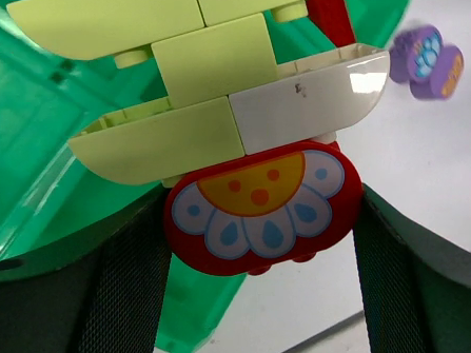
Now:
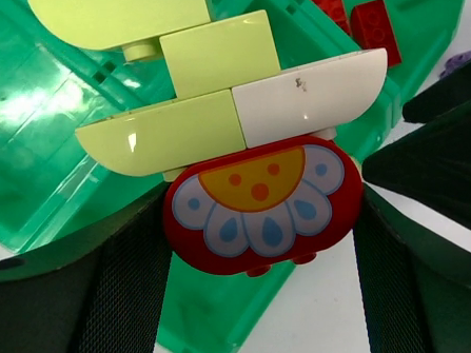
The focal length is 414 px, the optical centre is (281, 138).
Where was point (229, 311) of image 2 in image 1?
[202, 296]
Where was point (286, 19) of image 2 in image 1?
hidden
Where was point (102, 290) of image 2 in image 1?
on the gripper
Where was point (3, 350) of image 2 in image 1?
on the gripper
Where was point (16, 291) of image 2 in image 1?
on the gripper
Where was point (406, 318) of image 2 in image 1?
on the gripper
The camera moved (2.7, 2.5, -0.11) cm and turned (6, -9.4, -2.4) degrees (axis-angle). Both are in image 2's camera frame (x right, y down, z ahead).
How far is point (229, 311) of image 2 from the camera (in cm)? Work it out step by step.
In image 1: (202, 296)
Lens distortion: small
With the camera's turn undone = (202, 296) rotated by (-6, 9.4, 2.4) degrees = (261, 342)
Parallax in x = 261 - 229 = 32 px
Pixels from centre = 261 - 281 = -20 px
Depth = (focal length · move right - pixels from centre · move ahead) / parallax = (414 · 2.7 - (-20) · (-0.11)) / 32 = (1117.8 - 2.2) / 32 = 1115.6 / 32 = 34.9 cm
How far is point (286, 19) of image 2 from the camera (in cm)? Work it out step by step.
In image 1: hidden, so can't triangulate
Depth ≈ 30.1 cm
